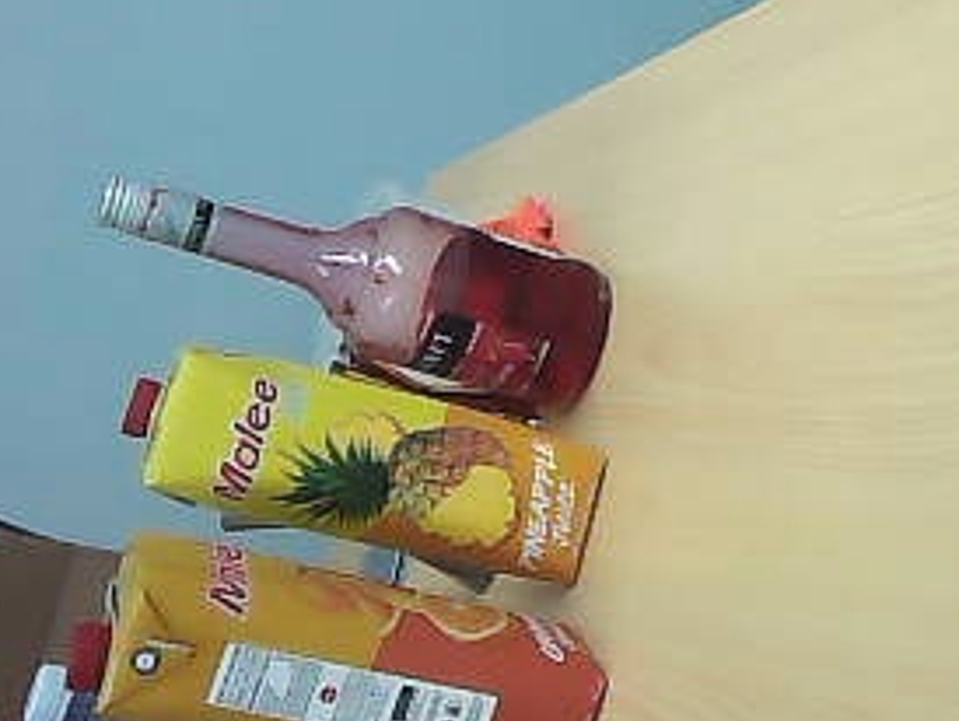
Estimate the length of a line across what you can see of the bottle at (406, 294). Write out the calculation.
True size: about 28.8 cm
Edge pixels: (98, 206), (603, 350)
Apparent size = sqrt((603 - 98)^2 + (350 - 206)^2) = 525 px
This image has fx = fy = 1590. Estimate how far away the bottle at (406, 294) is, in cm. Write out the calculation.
Depth = focal length * true size / apparent size = 1590 * 28.8 / 525 = 87.2 cm
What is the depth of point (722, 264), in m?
0.81
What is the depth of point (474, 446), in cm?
83.2
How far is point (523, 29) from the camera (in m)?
1.92
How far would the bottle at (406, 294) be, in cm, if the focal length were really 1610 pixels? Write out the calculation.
Depth = focal length * true size / apparent size = 1610 * 28.8 / 525 = 88.3 cm
